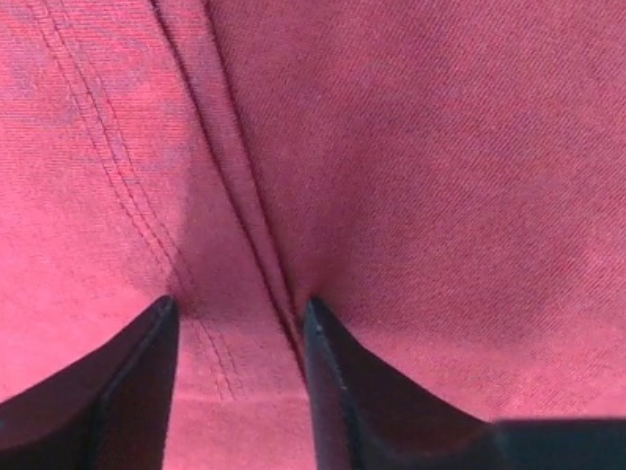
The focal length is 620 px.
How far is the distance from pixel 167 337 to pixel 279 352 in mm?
41

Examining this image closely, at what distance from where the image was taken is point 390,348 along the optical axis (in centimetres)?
15.9

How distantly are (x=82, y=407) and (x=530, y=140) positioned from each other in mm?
94

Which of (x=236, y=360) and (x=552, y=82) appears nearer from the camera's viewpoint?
(x=552, y=82)

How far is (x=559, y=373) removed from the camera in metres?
0.157

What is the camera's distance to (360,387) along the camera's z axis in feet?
0.299

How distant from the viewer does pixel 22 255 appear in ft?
0.507

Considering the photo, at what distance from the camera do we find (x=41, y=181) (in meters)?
0.141

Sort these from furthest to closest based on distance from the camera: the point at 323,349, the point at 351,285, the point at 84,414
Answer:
the point at 351,285 → the point at 323,349 → the point at 84,414

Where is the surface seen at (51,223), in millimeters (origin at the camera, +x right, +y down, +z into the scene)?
(-65, -3, 148)

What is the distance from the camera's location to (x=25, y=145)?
13.5 centimetres

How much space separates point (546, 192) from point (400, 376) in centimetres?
5.5

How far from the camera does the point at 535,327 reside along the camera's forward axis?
0.490 ft

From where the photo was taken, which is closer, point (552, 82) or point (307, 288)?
point (552, 82)

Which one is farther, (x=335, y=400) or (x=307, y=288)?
(x=307, y=288)

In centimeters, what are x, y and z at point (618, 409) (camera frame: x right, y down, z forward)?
(7.7, 4.4, 16.2)

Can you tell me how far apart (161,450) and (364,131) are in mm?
76

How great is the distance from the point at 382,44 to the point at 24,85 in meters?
0.076

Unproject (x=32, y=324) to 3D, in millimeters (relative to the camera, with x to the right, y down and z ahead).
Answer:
(-80, 25, 168)

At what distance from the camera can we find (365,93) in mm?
120

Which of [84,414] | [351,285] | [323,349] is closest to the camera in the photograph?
[84,414]

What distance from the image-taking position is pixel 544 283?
0.142m

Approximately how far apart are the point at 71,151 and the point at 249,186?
1.63 inches
